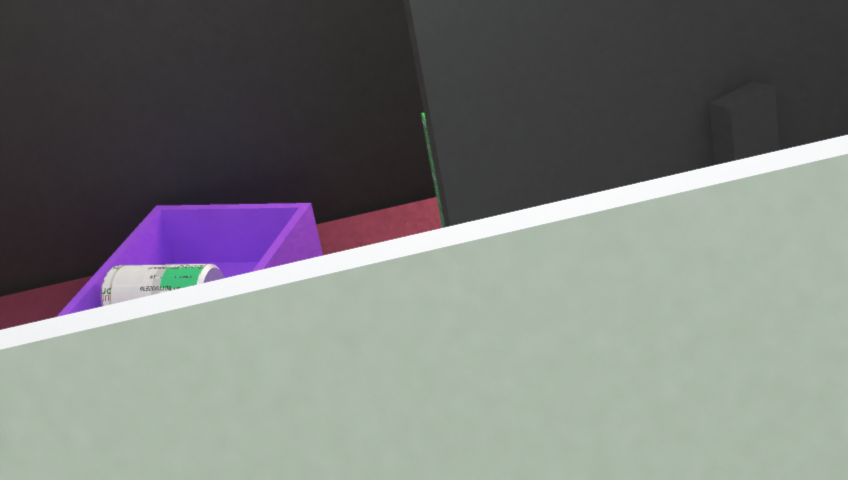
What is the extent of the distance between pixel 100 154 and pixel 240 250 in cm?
19.9

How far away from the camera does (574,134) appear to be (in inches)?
49.57

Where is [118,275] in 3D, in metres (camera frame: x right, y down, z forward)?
(-0.328, 0.038, 1.660)

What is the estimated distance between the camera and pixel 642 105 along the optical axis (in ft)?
4.248

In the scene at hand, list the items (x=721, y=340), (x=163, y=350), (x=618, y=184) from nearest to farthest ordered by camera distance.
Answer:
(x=163, y=350) → (x=721, y=340) → (x=618, y=184)

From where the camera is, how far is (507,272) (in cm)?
78.2

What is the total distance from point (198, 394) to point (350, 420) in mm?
80

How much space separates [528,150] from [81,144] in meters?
0.754

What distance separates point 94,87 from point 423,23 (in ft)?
2.458

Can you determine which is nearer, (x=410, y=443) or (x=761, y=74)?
(x=410, y=443)

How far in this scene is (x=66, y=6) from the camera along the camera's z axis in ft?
5.699

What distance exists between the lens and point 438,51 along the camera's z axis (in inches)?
45.41

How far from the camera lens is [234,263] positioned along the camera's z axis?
6.020 feet

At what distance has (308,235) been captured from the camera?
5.805 ft

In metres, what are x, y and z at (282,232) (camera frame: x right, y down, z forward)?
(-0.157, -0.008, 1.723)

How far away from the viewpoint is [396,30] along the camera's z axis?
5.952ft

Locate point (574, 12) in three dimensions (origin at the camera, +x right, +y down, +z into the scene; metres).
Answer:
(0.119, -0.179, 1.221)

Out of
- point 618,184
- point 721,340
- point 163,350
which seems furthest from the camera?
point 618,184

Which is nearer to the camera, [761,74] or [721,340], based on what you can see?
[721,340]

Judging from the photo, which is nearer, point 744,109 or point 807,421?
point 807,421

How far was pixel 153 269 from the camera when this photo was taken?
165.4cm

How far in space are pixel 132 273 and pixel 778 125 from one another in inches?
27.42

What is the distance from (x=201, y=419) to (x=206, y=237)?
1056mm
